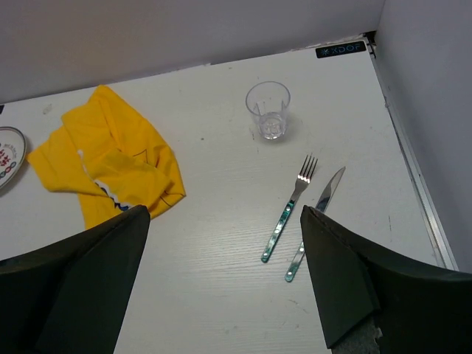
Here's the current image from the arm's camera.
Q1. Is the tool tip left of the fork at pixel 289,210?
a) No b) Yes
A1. b

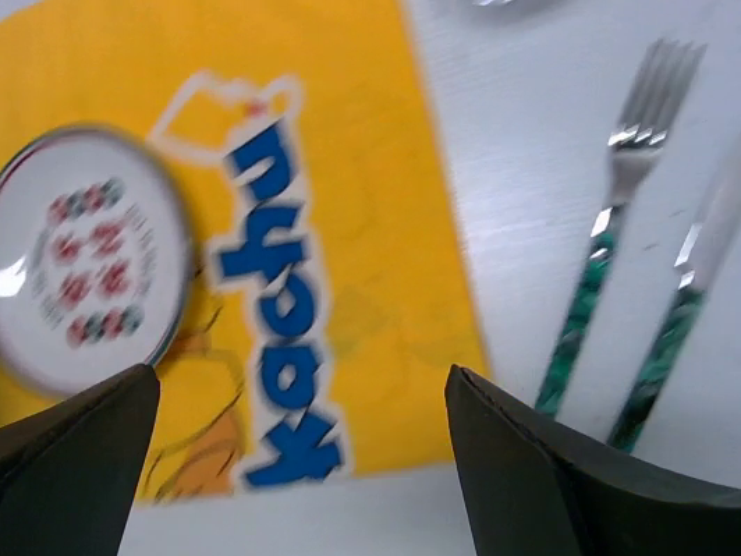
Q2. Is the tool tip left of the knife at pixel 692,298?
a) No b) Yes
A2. b

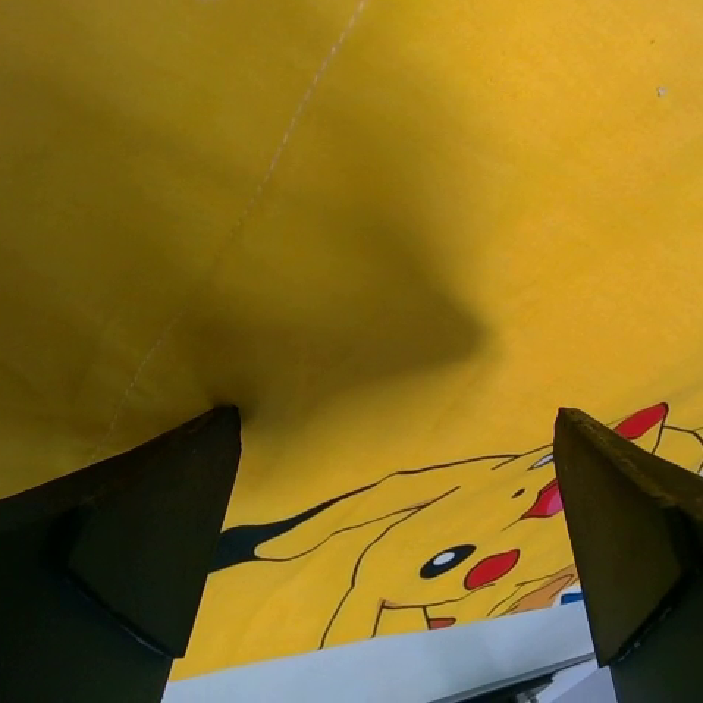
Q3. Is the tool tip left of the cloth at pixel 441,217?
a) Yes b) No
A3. a

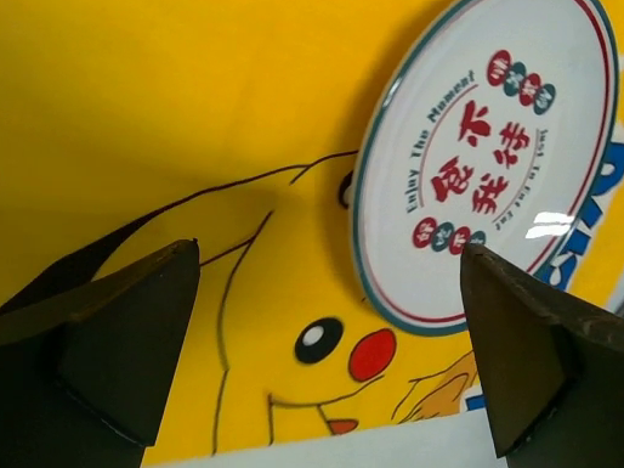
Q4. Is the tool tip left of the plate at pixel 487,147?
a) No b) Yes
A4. b

